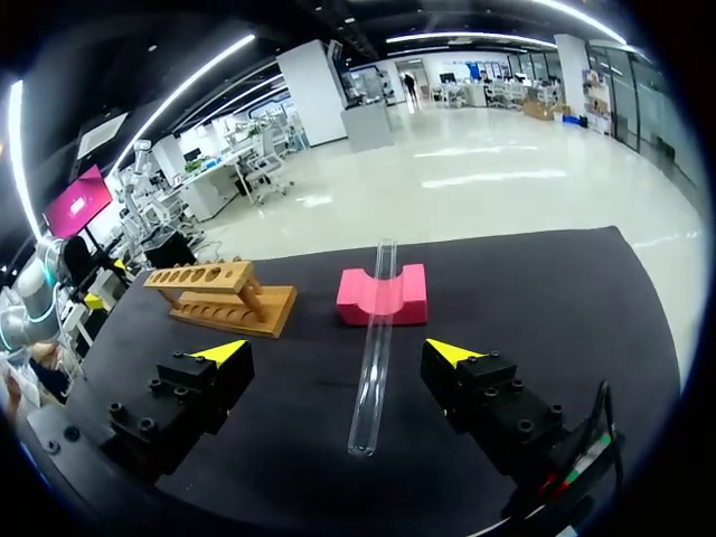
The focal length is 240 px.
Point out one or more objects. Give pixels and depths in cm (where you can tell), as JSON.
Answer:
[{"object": "pink block", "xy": [384, 299], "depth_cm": 21.5}, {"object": "clear glass test tube", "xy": [375, 336]}]

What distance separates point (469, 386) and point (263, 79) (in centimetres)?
667.8

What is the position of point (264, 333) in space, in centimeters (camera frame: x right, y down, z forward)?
(-8.7, 8.1, 24.2)

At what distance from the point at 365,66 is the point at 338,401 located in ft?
22.407

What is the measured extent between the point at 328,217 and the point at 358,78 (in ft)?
16.004

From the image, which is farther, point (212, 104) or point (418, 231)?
point (212, 104)

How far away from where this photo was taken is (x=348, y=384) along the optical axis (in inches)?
7.16

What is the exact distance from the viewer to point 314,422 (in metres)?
0.160

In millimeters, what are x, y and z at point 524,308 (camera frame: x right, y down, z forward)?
(175, 46, 177)

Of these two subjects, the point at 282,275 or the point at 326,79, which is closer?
the point at 282,275

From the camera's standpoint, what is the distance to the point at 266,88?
15.391ft

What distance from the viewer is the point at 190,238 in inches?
105.63

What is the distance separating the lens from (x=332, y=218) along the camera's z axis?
2116 millimetres

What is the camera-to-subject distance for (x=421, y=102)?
4.893 m

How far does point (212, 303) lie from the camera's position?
30.1cm

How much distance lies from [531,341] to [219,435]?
0.303 meters

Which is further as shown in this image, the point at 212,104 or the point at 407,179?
the point at 212,104

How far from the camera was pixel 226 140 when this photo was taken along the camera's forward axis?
394.5 cm
